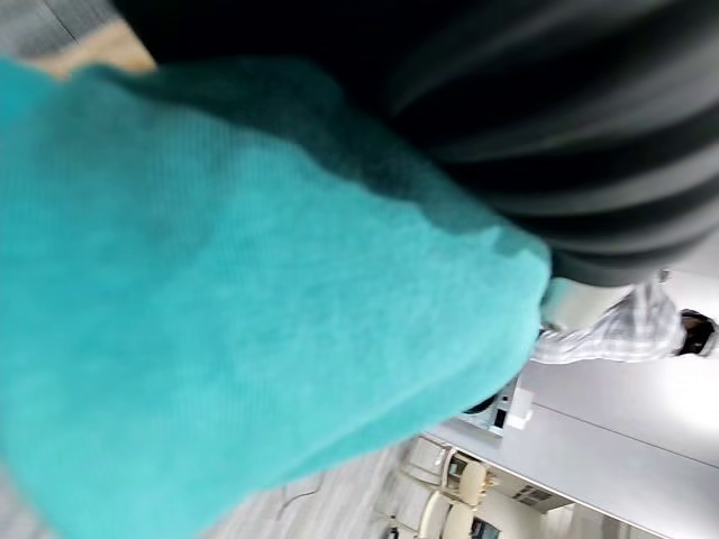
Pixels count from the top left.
Q: what is distance of the spot at pixel (x=75, y=448) to the camera
[a] 64 mm [b] 96 mm
A: [a] 64 mm
Q: i need the depth for the spot at pixel (x=75, y=517)
[a] 37 mm [b] 10 mm [c] 19 mm [d] 71 mm
A: [d] 71 mm
Q: Is the spot at pixel (x=340, y=295) in excess of 100 mm from the lens?
[a] Yes [b] No
A: [b] No
Q: What's the depth of the spot at pixel (x=206, y=207) in this frame?
[a] 61 mm [b] 34 mm [c] 111 mm [d] 202 mm
A: [a] 61 mm
Q: Estimate depth: the spot at pixel (x=393, y=135).
[a] 69 mm [b] 147 mm [c] 15 mm [d] 32 mm
A: [a] 69 mm
Q: Estimate the real-world distance between the spot at pixel (x=53, y=418) and the spot at pixel (x=340, y=295).
[a] 84 mm [b] 57 mm [c] 125 mm
A: [b] 57 mm
